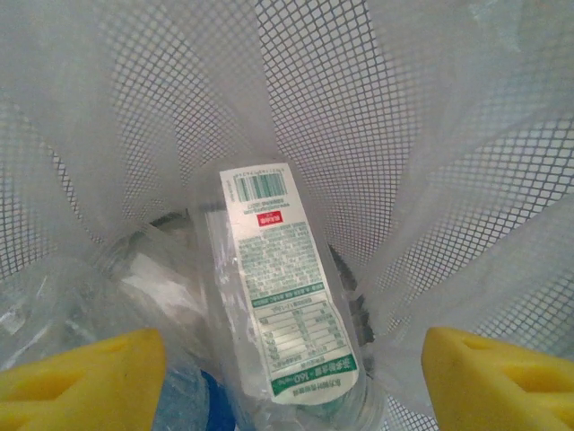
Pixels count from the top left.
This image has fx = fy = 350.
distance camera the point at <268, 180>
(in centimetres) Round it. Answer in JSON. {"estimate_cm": 18}
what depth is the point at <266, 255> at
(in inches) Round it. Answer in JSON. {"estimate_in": 7}
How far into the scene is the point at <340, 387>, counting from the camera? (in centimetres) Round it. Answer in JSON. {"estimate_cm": 16}
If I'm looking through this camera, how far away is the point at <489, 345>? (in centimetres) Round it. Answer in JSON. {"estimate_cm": 8}
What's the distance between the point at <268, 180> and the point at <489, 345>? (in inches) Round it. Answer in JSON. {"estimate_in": 5}
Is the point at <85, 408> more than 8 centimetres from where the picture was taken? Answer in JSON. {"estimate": false}
